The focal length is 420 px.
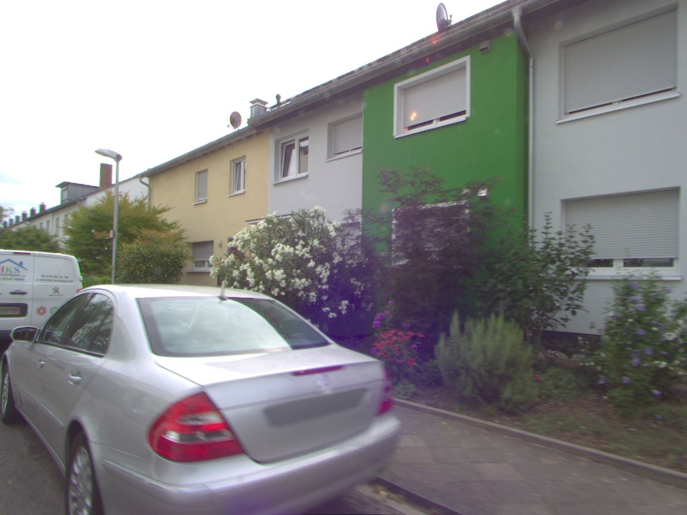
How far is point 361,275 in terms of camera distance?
8.52 meters

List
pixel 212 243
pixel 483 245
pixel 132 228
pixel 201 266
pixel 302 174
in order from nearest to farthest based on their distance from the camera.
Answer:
pixel 483 245
pixel 302 174
pixel 132 228
pixel 212 243
pixel 201 266

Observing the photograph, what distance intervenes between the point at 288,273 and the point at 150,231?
8.76 m

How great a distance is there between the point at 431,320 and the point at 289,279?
2.25m

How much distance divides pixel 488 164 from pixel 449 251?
2145 millimetres

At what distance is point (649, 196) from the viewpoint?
21.5 feet

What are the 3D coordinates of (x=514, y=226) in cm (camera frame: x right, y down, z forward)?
(297, -51, 727)

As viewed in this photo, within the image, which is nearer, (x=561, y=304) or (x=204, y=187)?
(x=561, y=304)

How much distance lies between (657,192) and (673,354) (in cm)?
285

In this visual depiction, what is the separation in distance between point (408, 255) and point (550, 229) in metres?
2.72

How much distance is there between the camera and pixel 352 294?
25.3ft

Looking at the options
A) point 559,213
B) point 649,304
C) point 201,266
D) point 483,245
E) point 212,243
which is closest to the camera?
point 649,304

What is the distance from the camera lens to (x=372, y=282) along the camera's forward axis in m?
7.67

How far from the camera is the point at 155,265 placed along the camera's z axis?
10987mm

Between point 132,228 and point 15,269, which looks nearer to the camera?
point 15,269

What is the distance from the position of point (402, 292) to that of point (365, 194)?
378cm

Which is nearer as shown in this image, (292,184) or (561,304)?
(561,304)

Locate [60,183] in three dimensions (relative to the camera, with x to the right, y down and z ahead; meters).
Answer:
(-23.76, -5.92, 35.90)

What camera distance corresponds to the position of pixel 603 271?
27.4 ft

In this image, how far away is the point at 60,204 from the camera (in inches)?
1321

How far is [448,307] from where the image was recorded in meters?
6.44

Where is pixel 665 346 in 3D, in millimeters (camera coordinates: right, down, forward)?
(3146, 839, 4057)

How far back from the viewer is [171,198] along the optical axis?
18.3 m
